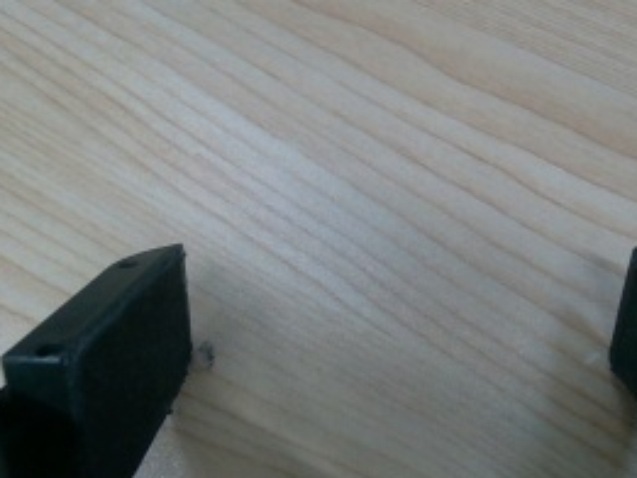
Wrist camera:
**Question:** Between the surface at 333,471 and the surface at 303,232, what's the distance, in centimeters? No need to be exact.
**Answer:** 5 cm

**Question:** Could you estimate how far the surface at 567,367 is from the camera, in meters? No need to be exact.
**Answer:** 0.10 m

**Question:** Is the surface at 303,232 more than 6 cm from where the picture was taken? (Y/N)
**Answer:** Y

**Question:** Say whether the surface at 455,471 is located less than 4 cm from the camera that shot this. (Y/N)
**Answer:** N

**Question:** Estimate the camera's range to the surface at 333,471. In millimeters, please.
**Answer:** 91 mm

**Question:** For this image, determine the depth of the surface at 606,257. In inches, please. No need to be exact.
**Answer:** 4 in

